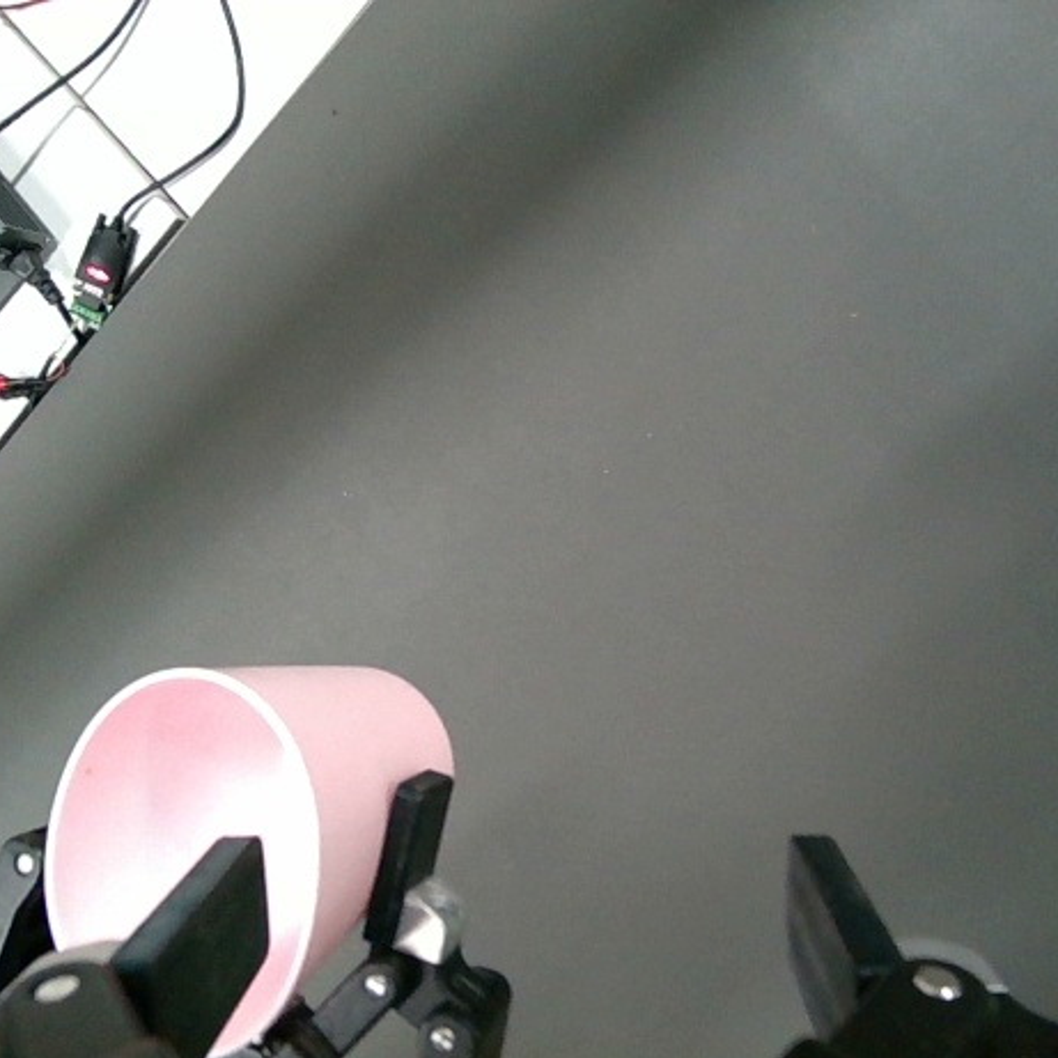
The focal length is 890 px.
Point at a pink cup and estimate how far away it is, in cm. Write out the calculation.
Position in the image: (141, 808)
Endpoints: (94, 716), (363, 908)
Apparent span = √((363 − 94)² + (908 − 716)²) = 330 px
Real span ≈ 10.3 cm
Depth = focal length × real span / apparent span = 890 × 10.3 / 330 = 27.8 cm
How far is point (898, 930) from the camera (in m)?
0.683
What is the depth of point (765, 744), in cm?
67.9
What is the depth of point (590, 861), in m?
0.724
